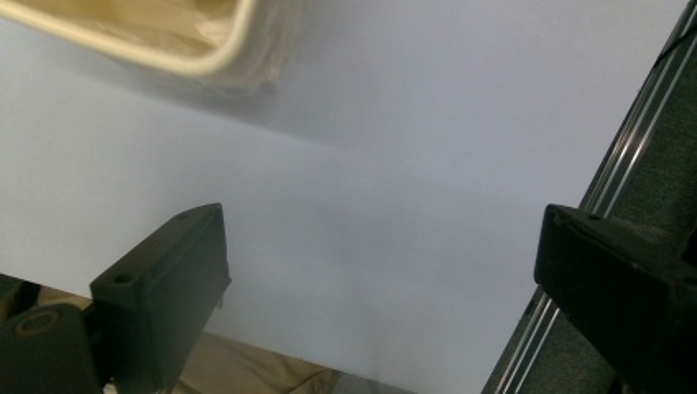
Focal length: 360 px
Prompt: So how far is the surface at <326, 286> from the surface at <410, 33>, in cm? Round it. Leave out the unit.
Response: 25

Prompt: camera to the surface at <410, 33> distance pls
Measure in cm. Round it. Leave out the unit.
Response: 30

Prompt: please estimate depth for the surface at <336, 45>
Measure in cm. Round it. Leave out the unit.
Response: 30

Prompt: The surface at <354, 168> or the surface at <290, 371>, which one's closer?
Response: surface at <354, 168>

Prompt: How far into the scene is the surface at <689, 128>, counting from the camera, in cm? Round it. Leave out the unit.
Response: 106

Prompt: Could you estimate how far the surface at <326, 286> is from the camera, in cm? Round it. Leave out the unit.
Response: 36

